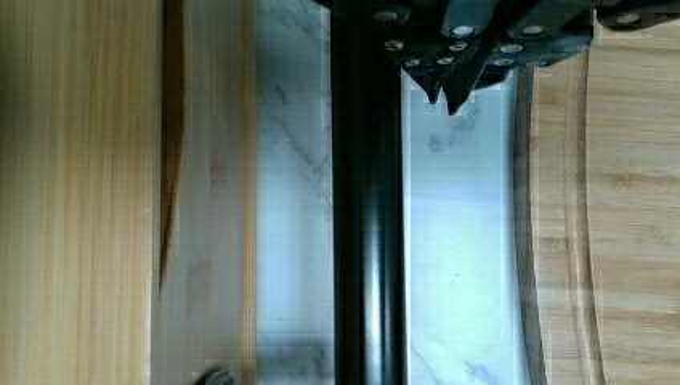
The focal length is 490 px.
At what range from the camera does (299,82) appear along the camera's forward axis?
232 millimetres

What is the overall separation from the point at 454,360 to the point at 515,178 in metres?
0.087

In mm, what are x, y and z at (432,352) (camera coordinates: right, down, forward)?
(38, 74, 224)

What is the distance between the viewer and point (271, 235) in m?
0.227

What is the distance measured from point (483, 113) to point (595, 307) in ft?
0.321

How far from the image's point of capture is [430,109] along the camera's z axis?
0.763 feet

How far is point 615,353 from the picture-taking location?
0.686 ft

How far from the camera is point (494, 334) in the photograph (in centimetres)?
22.4

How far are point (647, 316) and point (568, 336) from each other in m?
0.035

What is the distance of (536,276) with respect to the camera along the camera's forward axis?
0.218 m

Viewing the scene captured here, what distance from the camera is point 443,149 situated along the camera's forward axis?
23.1 cm

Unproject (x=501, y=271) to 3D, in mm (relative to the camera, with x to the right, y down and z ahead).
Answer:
(70, 39, 226)

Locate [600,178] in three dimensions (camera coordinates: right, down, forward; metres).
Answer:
(0.111, -0.004, 0.217)

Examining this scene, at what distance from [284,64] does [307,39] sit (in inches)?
0.64

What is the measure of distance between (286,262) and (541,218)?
0.114 m

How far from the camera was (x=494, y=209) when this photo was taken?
22.9cm

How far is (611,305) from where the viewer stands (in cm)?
21.2

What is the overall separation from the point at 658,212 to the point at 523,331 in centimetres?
7.8
